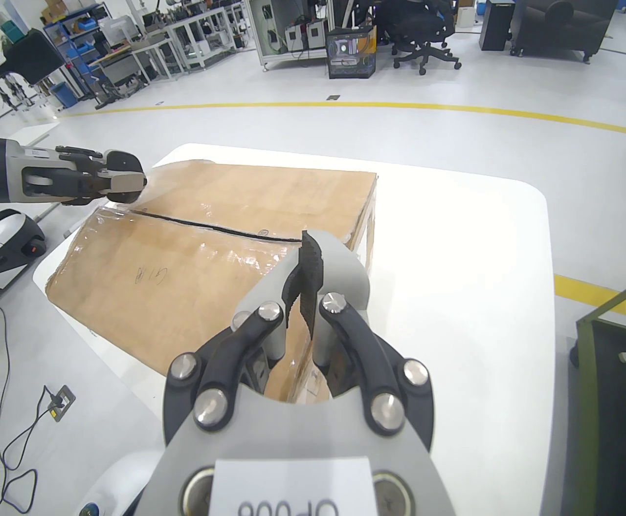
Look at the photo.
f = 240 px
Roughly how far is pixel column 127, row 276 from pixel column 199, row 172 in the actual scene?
157 millimetres
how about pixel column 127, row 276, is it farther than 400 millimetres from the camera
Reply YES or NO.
NO
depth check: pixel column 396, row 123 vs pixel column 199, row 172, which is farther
Pixel column 396, row 123
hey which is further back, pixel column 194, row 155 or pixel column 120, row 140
Pixel column 120, row 140
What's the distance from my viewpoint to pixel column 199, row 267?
193 millimetres
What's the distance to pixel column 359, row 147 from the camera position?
1656 millimetres
